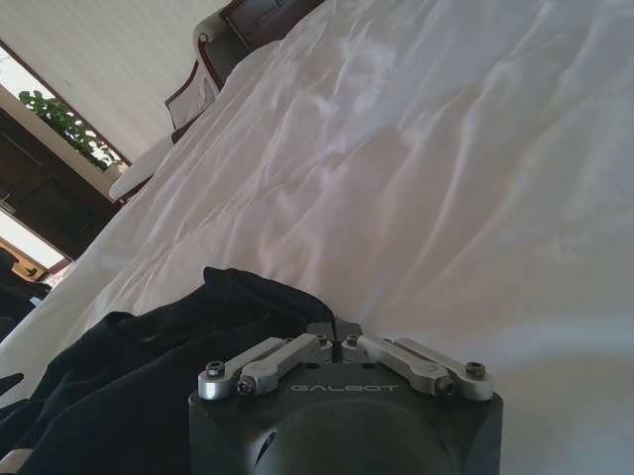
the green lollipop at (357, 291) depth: not in the image
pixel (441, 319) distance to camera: 19 cm
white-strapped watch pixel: no white-strapped watch visible
